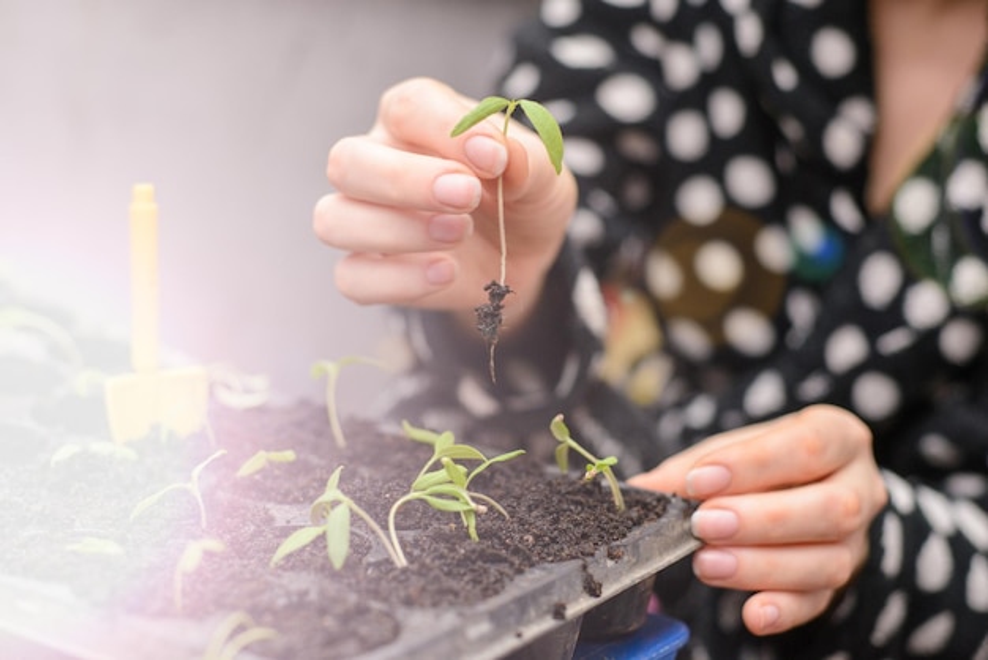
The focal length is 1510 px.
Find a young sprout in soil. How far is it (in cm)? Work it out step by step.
Pixel: (554, 157)
Edge pixels: (491, 378), (520, 100)
Size in the image = √((520 − 491)² + (378 − 100)²) = 280 px
Actual size ≈ 9.4 cm
Distance = focal length × actual size / size in the image = 1510 × 9.4 / 280 = 50.7 cm
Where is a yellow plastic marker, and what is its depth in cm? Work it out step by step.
Pixel: (147, 376)
Edge pixels: (141, 183), (157, 423)
Size in the image = √((157 − 141)² + (423 − 183)²) = 241 px
Actual size ≈ 9.2 cm
Distance = focal length × actual size / size in the image = 1510 × 9.2 / 241 = 57.6 cm
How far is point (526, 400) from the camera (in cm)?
67.4
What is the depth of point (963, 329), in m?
0.754
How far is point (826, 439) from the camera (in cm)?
59.6
